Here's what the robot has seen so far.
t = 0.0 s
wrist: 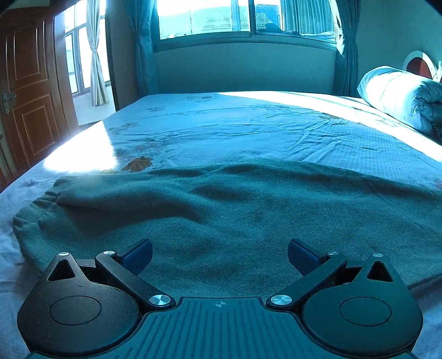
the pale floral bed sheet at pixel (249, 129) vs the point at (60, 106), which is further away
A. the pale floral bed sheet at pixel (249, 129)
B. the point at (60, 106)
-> B
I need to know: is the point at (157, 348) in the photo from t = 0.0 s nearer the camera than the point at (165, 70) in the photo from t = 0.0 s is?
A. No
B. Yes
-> B
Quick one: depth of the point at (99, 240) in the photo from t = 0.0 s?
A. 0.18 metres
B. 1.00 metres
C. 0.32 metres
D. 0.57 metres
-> A
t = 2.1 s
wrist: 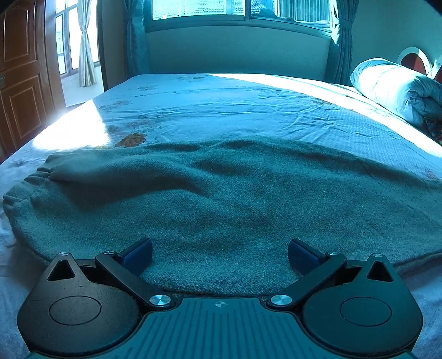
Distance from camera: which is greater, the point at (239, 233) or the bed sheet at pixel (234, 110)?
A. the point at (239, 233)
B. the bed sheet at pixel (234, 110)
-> B
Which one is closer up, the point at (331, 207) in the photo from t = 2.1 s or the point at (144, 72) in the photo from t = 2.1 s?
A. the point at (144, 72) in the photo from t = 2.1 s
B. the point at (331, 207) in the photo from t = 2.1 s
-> B
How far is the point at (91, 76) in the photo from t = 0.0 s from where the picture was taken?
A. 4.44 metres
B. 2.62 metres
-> B
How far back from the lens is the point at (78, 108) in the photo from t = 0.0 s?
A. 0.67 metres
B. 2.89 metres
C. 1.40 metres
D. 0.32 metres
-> B
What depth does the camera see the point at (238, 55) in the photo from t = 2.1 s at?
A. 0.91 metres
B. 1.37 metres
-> B
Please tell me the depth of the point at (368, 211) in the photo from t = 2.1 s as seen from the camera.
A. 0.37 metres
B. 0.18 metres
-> B
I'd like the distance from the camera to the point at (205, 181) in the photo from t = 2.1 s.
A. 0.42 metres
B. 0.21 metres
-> B
